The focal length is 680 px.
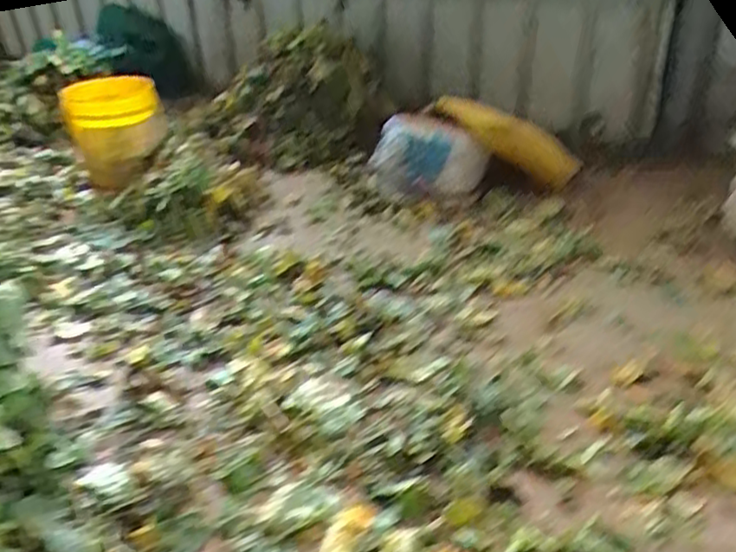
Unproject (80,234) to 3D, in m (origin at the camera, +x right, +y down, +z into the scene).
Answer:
(-0.700, -0.100, 1.662)

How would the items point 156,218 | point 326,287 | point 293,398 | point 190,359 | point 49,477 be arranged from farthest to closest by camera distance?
point 156,218 → point 326,287 → point 190,359 → point 293,398 → point 49,477

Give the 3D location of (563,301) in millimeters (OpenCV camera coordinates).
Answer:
(389, 51, 1364)

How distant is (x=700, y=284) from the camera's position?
1.408 meters

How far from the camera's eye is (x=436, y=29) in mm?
2082

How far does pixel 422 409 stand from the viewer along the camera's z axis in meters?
1.108

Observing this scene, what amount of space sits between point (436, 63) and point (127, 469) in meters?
1.549

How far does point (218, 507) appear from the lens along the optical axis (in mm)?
970

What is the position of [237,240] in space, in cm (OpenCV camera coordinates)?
(-30.7, -8.5, 161.3)

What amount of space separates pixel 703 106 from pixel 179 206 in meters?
1.465

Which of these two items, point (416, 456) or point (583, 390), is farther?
point (583, 390)

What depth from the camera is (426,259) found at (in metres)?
1.494

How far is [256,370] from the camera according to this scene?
119.9 centimetres

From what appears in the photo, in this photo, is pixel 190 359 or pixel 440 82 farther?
pixel 440 82

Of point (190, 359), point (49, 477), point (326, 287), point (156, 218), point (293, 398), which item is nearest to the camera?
point (49, 477)

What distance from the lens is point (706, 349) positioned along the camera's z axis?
1.220 meters

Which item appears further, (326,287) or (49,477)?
(326,287)

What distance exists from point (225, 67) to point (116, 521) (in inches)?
56.67

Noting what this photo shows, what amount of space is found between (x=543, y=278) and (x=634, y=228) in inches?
12.49

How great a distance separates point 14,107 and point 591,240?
171.5 centimetres

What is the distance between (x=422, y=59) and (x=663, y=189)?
0.811 metres

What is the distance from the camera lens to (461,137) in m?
1.686

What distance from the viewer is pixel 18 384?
36.53 inches
